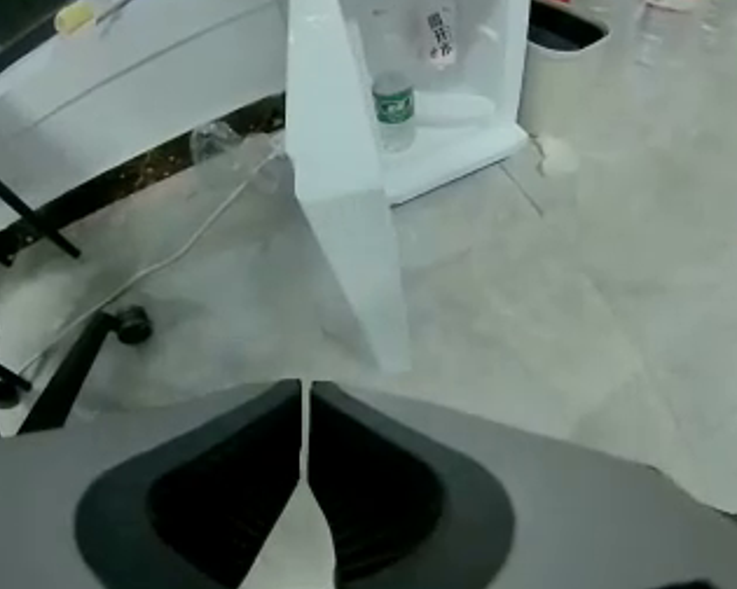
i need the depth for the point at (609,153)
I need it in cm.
58.8 cm.
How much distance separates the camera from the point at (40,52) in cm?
45.3 cm.
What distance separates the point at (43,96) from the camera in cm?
45.4 cm.
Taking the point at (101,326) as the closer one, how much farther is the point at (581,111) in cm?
8.4 cm.
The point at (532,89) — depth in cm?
53.0 cm.
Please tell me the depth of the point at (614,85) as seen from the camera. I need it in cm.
65.2 cm.
